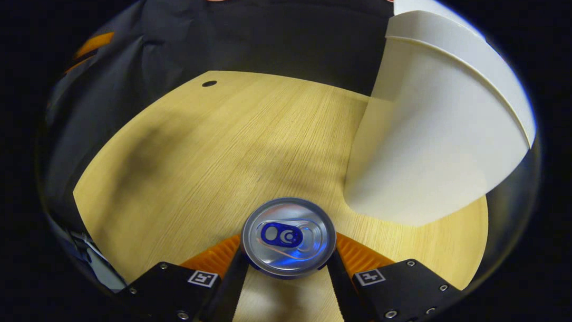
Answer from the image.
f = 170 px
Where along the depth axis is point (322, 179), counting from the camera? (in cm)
Looks like 25.2 centimeters.
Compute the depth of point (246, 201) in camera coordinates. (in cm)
Depth: 22.5 centimeters.
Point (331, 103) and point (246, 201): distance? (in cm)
33.4 centimeters or so.
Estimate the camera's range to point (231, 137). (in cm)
Depth: 30.6 centimeters.
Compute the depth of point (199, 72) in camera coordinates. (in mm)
Looks like 523 millimeters.
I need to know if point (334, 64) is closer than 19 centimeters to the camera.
No
